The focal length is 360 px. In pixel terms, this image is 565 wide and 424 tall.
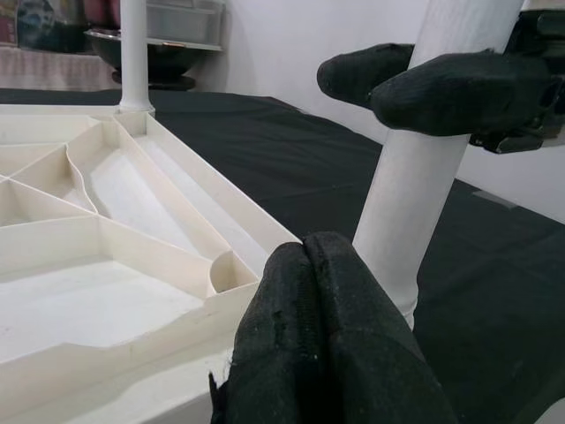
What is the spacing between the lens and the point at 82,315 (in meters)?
0.199

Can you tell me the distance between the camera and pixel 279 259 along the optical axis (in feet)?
0.272

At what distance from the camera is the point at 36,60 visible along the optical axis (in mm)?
1103

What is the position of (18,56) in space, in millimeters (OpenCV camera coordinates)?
(-802, -473, 1076)

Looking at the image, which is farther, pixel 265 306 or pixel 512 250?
pixel 512 250

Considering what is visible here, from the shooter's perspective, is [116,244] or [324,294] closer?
[324,294]

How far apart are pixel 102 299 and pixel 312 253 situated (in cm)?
17.7

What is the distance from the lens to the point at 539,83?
13.3 centimetres

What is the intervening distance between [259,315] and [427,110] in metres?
0.095

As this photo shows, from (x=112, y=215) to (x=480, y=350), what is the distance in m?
0.292

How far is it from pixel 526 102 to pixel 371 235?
0.082 metres

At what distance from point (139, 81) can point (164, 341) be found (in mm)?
437

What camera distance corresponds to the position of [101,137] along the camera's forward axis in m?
0.420

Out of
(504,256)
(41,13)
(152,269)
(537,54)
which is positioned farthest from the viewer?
(41,13)

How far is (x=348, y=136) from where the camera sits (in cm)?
77.3

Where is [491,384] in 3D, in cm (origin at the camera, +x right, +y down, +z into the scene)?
(13.1, 10.9, 23.0)

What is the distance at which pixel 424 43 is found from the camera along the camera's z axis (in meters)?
0.148

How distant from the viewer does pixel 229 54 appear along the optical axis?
1.079m

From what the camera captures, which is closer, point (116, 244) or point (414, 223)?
point (414, 223)

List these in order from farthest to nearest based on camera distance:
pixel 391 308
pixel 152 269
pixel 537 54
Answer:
1. pixel 152 269
2. pixel 537 54
3. pixel 391 308

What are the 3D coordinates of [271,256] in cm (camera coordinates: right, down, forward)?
(-0.4, 1.0, 8.8)

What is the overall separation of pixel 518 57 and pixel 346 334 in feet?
0.429

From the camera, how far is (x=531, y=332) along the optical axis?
281 mm
